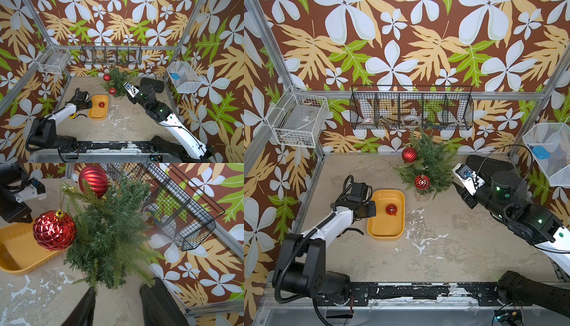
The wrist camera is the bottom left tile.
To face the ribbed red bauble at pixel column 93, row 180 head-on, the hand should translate 4.6 cm to the left and 8.4 cm up.
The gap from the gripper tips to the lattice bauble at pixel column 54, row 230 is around 10.5 cm.
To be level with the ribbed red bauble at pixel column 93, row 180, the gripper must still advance 14.2 cm.
